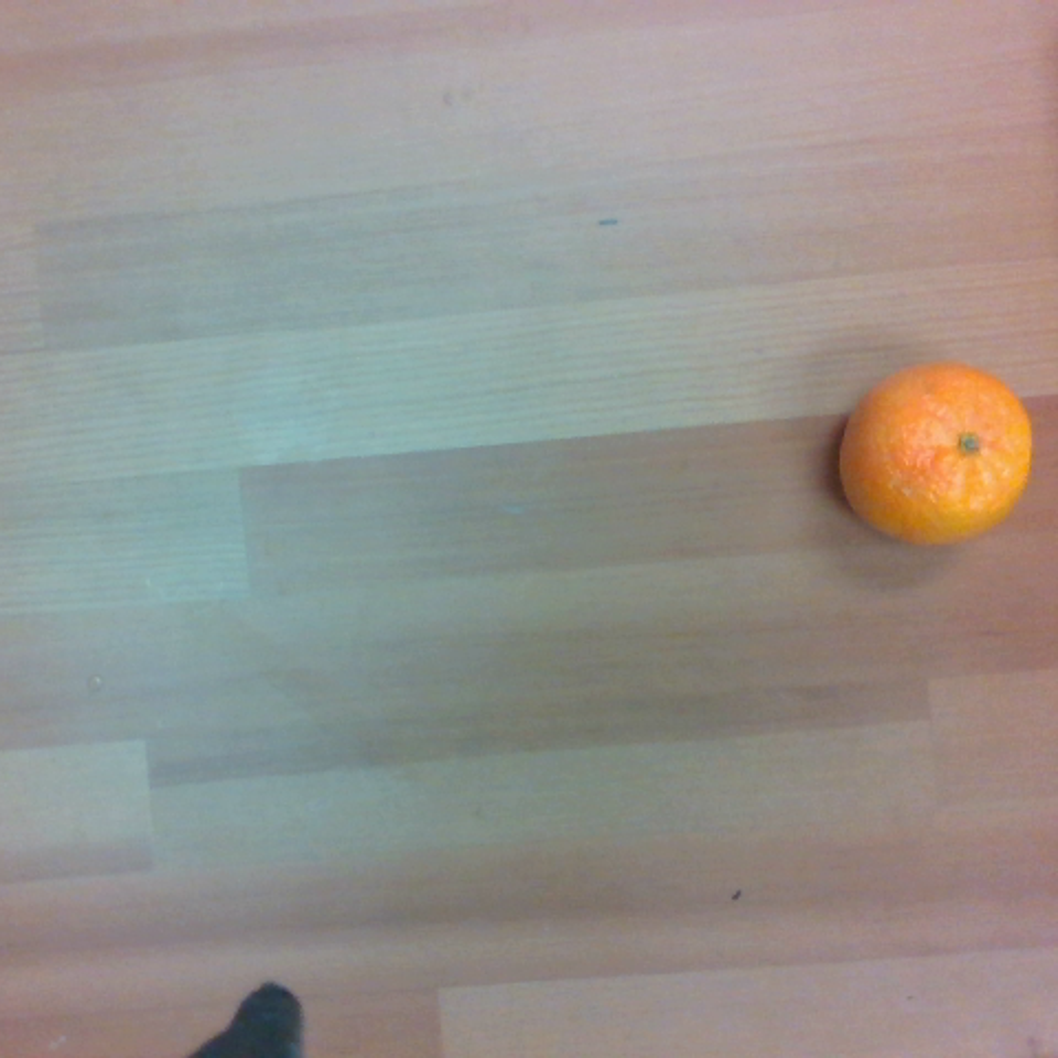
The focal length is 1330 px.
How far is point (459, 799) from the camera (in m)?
0.436
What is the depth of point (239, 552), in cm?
44.2
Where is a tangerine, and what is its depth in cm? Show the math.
Position in the image: (940, 455)
Edge pixels: (935, 364), (935, 543)
Span in the image = 543 - 364 = 179 px
Actual span: about 5.3 cm
Distance = focal length * actual span / span in the image = 1330 * 5.3 / 179 = 39.4 cm
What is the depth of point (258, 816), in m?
0.438
